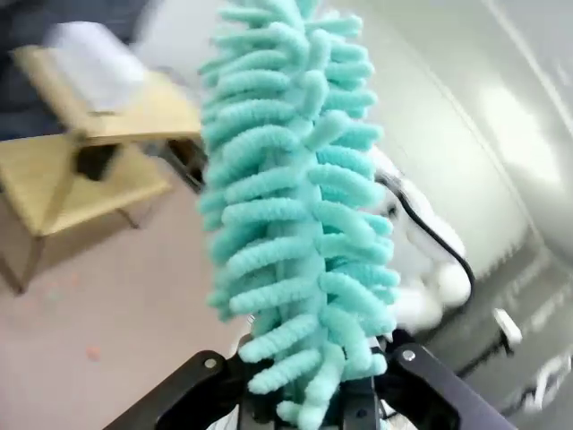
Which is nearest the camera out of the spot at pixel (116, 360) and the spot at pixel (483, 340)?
The spot at pixel (116, 360)
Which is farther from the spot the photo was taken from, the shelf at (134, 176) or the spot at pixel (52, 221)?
The shelf at (134, 176)
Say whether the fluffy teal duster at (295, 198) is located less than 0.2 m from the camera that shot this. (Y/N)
Y
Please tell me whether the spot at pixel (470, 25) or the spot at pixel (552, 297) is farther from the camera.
The spot at pixel (552, 297)
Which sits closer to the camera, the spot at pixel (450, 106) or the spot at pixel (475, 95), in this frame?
The spot at pixel (475, 95)
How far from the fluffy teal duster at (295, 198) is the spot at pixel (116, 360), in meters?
About 0.58 m
